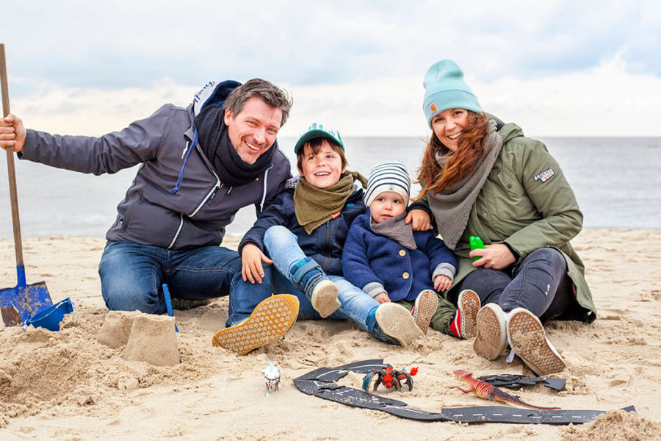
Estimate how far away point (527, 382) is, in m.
2.281
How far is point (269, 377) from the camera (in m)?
2.152
